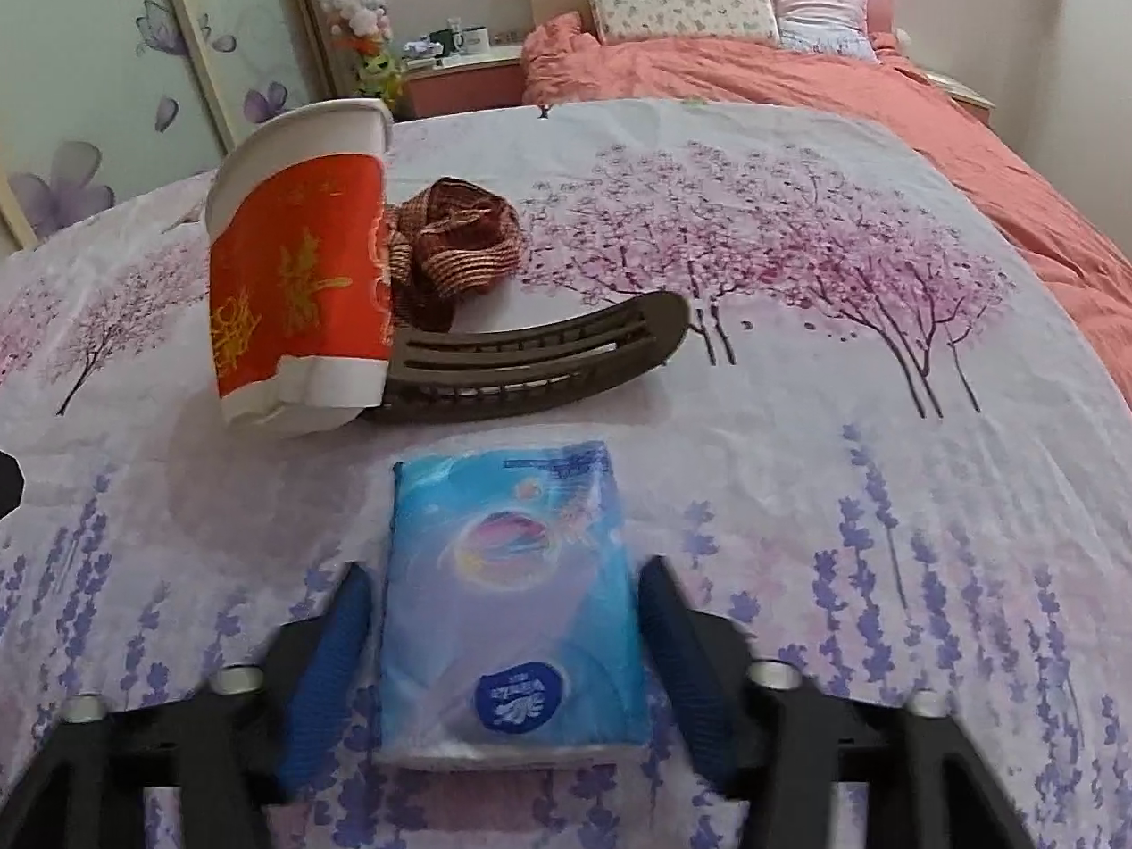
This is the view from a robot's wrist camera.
Prompt: A robot computes the horizontal offset from the blue tissue pack to the cup in image pixels, with x increasing rightward. Is that offset positive or negative?
Response: negative

Prompt: To push the cup toward the blue tissue pack, which side of the cup does my hand go on, right or left, from the camera's view?
Response: left

